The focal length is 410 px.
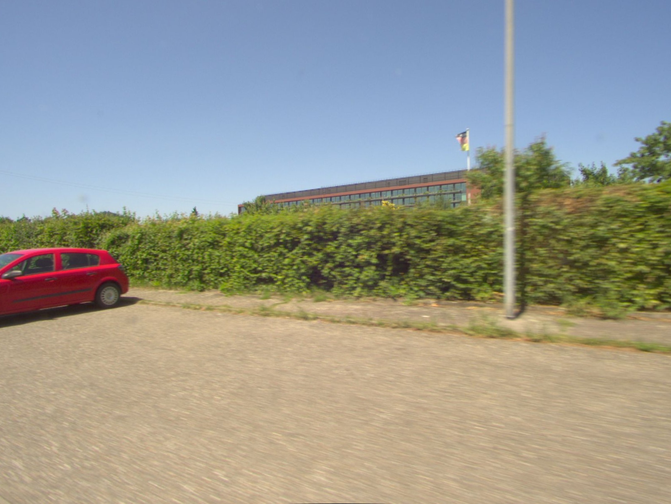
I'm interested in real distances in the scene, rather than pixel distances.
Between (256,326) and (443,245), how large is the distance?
409 centimetres

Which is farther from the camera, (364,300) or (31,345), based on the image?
(364,300)

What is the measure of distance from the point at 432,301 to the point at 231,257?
553cm

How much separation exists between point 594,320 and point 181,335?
6607 mm

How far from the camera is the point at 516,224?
23.8 ft

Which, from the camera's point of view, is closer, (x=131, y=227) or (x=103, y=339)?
(x=103, y=339)

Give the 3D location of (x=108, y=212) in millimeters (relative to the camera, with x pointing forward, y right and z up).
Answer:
(15158, -8298, 1394)

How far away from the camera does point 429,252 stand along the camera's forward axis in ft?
28.0

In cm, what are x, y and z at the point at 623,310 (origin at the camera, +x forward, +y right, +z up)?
(645, 454, -88)

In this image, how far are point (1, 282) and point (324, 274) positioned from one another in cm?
643

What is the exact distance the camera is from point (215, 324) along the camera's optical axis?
7.47m

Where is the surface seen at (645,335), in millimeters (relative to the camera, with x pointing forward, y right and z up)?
(5370, 4075, -1058)

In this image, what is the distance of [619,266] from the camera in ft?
21.4

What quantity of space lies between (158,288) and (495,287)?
956cm

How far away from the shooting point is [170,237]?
1240cm

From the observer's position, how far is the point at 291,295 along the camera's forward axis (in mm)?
9824

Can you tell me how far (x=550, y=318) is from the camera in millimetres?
6630

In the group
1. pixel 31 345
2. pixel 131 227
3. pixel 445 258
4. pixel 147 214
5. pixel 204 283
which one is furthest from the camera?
pixel 147 214

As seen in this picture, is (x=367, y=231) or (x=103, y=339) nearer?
(x=103, y=339)

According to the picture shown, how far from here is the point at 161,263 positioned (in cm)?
1270

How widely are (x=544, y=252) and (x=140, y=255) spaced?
37.9 feet

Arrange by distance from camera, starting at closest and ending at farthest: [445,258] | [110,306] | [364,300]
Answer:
[445,258] < [364,300] < [110,306]

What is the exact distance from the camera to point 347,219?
9.11 metres
